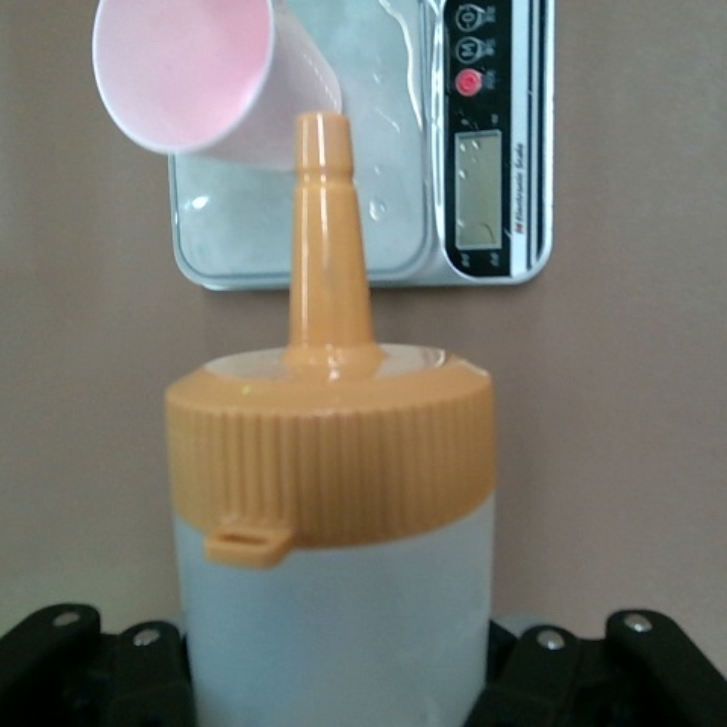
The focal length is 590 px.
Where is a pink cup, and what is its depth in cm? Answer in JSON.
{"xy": [197, 76], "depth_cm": 22.5}
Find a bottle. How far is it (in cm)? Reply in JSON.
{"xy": [332, 455], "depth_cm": 8.1}
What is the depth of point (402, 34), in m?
0.267
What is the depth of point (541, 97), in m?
0.267
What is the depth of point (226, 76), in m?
0.221
